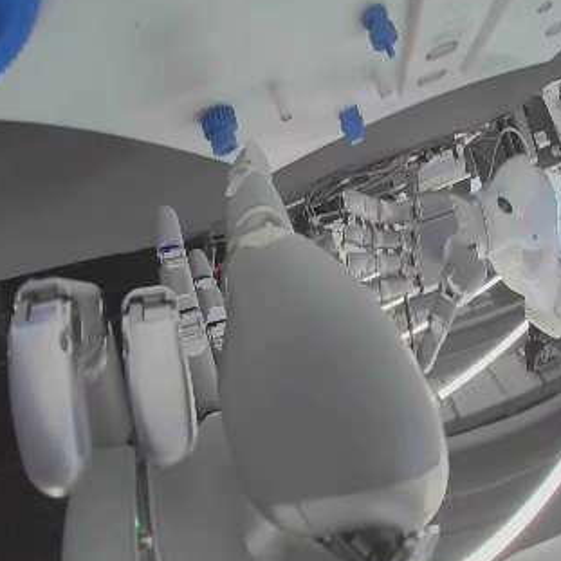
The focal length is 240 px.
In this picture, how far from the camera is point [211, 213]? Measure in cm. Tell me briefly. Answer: 40.0 centimetres or so.
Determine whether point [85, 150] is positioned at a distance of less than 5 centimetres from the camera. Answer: no
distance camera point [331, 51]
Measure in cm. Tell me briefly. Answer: It's about 10.8 centimetres away.
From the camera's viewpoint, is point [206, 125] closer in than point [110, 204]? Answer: yes
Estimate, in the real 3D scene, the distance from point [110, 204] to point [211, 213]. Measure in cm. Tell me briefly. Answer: About 21.6 centimetres.
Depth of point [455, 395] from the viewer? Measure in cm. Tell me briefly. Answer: About 300.3 centimetres from the camera.
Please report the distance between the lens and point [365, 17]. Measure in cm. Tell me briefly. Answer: Roughly 8.6 centimetres from the viewpoint.
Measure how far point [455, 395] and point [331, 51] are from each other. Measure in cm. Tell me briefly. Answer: About 418.5 centimetres, straight-line.
